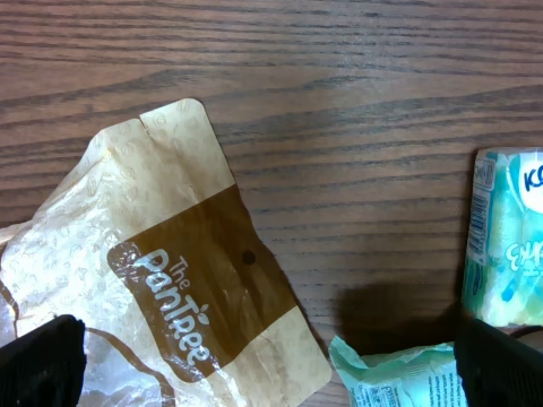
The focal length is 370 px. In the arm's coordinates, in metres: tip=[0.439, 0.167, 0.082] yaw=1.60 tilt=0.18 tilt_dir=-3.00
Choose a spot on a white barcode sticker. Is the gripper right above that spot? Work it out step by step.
White barcode sticker: pixel (481, 196)
Where the gripper would land: (285, 229)
Gap right in the image ≈ 0.084 m
Gap up in the image ≈ 0.021 m
Image right, in the arm's axes = (cos(yaw), sin(yaw)) = (cos(1.60), sin(1.60)) = (-0.029, 1.000)
Image up, in the arm's axes = (-sin(yaw), cos(yaw)) = (-1.000, -0.029)
Move = gap right · image right + gap up · image up = 0.084 · (-0.029, 1.000) + 0.021 · (-1.000, -0.029) = (-0.023, 0.083) m
Target = tip + move = (0.439, 0.167) + (-0.023, 0.083) = (0.416, 0.250) m
Length of the move = √((-0.023)² + 0.083²) = 0.086 m
Lined up (within 0.02 m)? 0.086 ≥ 0.02, so no
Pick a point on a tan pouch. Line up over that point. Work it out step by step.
Tan pouch: pixel (137, 254)
Where the gripper would land: (285, 229)
Gap right in the image ≈ -0.059 m
Gap up in the image ≈ 0.000 m
Image right, in the arm's axes = (cos(yaw), sin(yaw)) = (cos(1.60), sin(1.60)) = (-0.029, 1.000)
Image up, in the arm's axes = (-sin(yaw), cos(yaw)) = (-1.000, -0.029)
Move = gap right · image right + gap up · image up = -0.059 · (-0.029, 1.000) + 0.000 · (-1.000, -0.029) = (0.002, -0.059) m
Target = tip + move = (0.439, 0.167) + (0.002, -0.059) = (0.441, 0.108) m
Length of the move = √(0.002² + (-0.059)²) = 0.059 m
Lined up to begin with (within 0.02 m)? 0.059 ≥ 0.02, so no
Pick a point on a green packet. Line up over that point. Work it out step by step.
Green packet: pixel (408, 378)
Where the gripper would land: (285, 229)
Gap right in the image ≈ 0.053 m
Gap up in the image ≈ -0.055 m
Image right, in the arm's axes = (cos(yaw), sin(yaw)) = (cos(1.60), sin(1.60)) = (-0.029, 1.000)
Image up, in the arm's axes = (-sin(yaw), cos(yaw)) = (-1.000, -0.029)
Move = gap right · image right + gap up · image up = 0.053 · (-0.029, 1.000) + (-0.055) · (-1.000, -0.029) = (0.053, 0.055) m
Target = tip + move = (0.439, 0.167) + (0.053, 0.055) = (0.492, 0.222) m
Length of the move = √(0.053² + 0.055²) = 0.076 m
Lined up to begin with (within 0.02 m)? 0.076 ≥ 0.02, so no
